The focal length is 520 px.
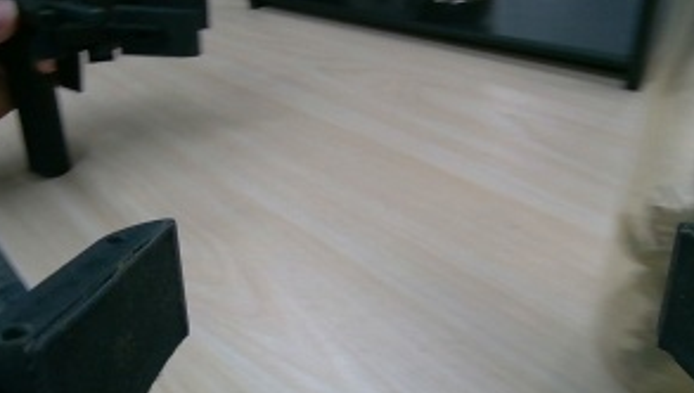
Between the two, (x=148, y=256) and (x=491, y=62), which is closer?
(x=148, y=256)

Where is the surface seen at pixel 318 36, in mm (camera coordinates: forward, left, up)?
(463, 25, 143)

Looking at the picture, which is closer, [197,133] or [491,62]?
[197,133]

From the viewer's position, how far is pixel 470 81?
35.9cm

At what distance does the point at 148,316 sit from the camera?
3.18 inches

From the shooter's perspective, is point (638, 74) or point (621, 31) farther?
point (621, 31)

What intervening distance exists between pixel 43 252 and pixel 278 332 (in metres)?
0.15

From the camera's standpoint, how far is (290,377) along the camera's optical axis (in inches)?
7.63

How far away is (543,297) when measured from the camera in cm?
20.6

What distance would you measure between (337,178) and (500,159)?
0.09 m

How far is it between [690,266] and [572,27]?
35.7 cm

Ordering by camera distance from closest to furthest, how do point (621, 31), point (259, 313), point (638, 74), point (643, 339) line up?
point (643, 339) < point (259, 313) < point (638, 74) < point (621, 31)

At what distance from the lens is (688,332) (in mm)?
84

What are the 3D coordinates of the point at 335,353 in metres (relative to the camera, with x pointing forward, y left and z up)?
(0.199, 0.004, -0.061)

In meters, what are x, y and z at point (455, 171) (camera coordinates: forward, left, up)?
(0.280, -0.060, 0.014)

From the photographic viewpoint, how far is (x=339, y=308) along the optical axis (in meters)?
0.22

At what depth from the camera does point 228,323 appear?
21.9 cm

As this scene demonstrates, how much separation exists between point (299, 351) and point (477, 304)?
74mm

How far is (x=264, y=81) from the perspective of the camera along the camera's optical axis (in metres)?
0.40

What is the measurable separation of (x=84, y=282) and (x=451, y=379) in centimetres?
14.6

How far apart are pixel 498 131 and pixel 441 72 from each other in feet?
0.30

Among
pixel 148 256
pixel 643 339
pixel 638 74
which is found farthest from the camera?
pixel 638 74

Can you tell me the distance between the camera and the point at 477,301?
209 millimetres
